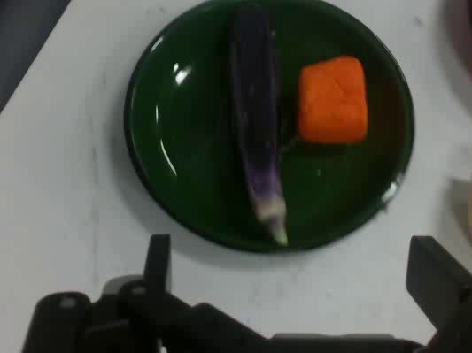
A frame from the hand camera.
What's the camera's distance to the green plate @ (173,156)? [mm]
427 millimetres.

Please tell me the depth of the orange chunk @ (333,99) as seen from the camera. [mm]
392 millimetres.

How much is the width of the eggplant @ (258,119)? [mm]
32 millimetres.

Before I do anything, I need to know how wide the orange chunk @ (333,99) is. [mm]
49 millimetres.

